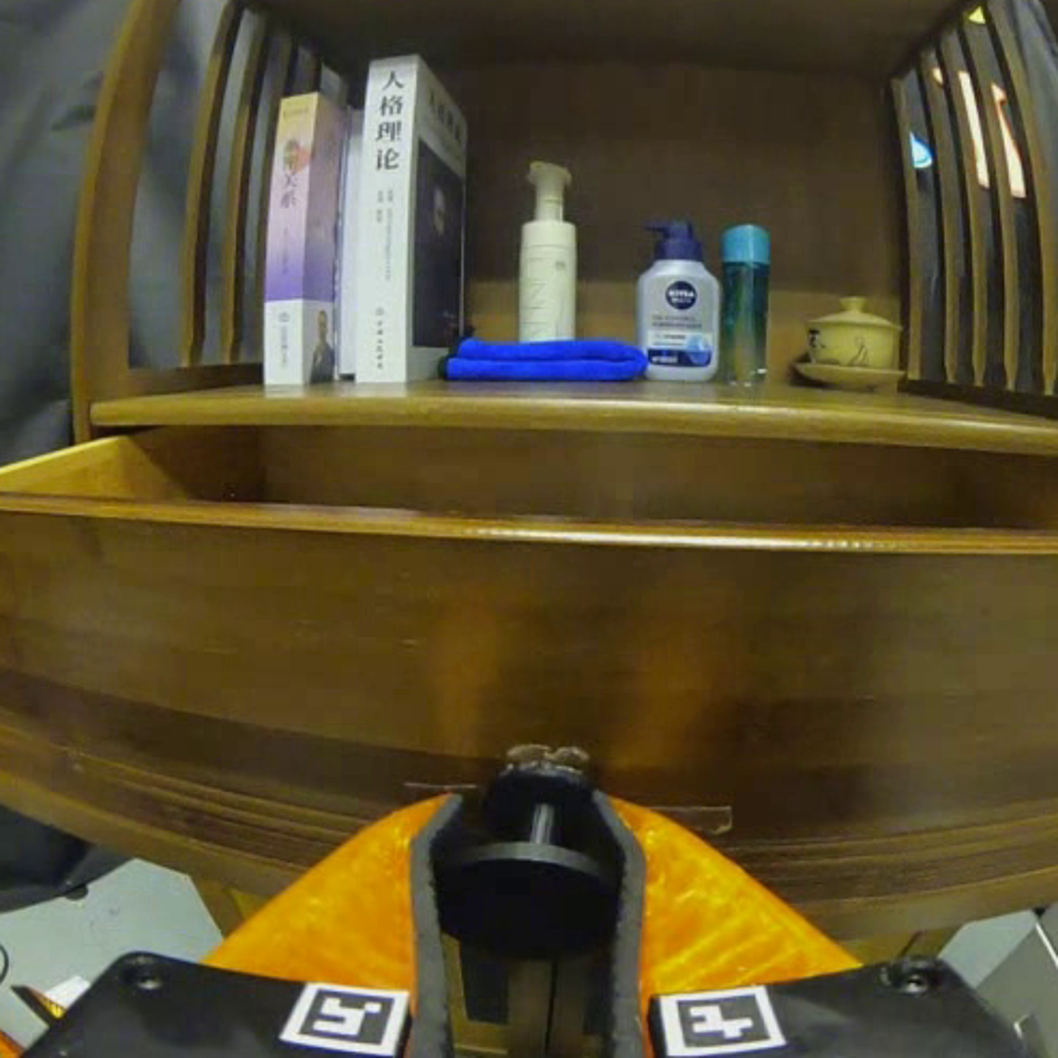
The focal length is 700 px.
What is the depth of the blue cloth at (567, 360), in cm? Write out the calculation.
Actual size ≈ 13.2 cm
Edges: (449, 360), (644, 360)
Size in pixels = 644 - 449 = 195 px
Distance = focal length · actual size / size in pixels = 700 · 13.2 / 195 = 47.4 cm
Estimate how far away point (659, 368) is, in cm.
50.2
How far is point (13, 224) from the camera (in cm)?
65.7
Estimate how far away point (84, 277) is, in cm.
29.5
